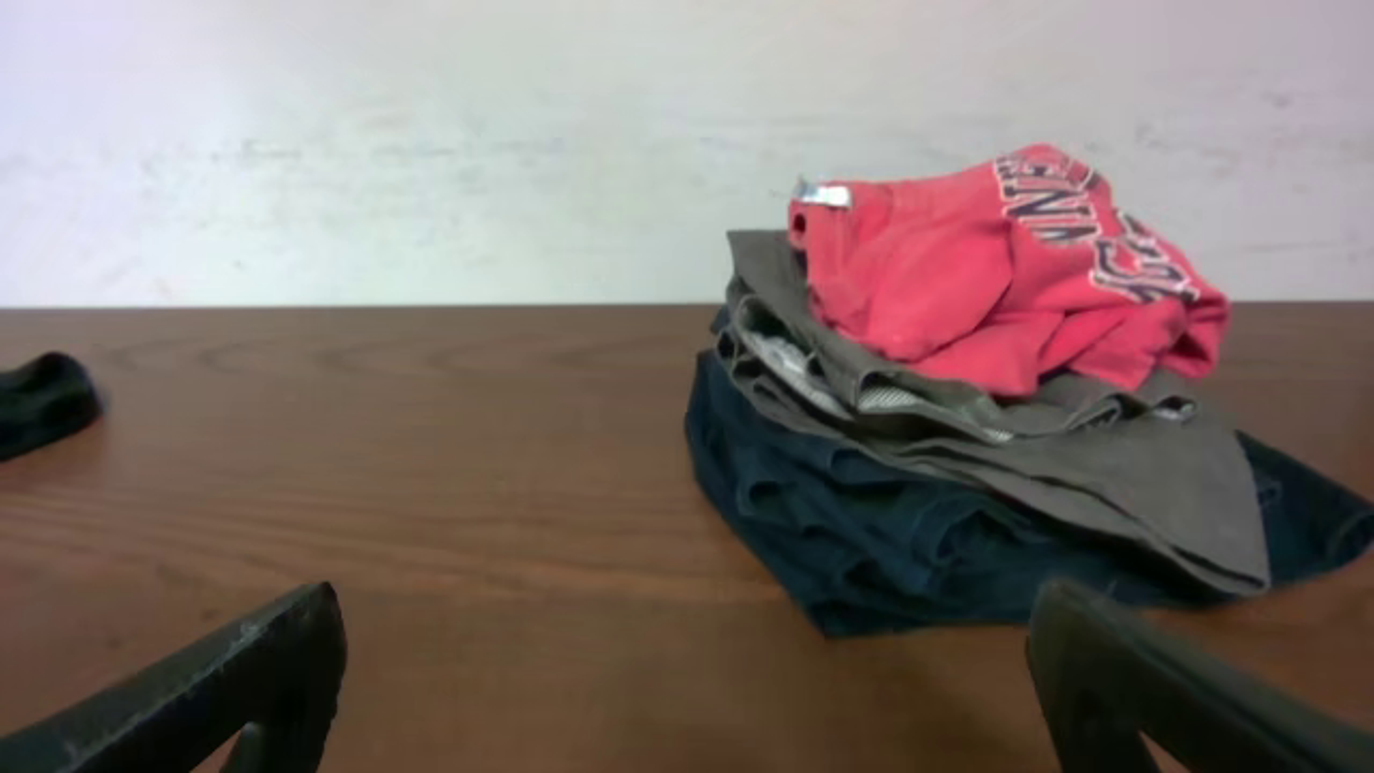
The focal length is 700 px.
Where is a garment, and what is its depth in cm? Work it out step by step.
Position in the image: (984, 271)
Edge pixels: (821, 317), (1177, 249)
Size in the image = sqrt((1177 - 821)^2 + (317 - 249)^2) = 362 px
Physical size: about 17.6 cm
Depth = focal length * physical size / size in the image = 700 * 17.6 / 362 = 34.0 cm
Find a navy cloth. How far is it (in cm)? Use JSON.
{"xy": [898, 550], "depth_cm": 29.9}
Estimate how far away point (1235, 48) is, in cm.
49.3
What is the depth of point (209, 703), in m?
0.070
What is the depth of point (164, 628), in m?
0.325
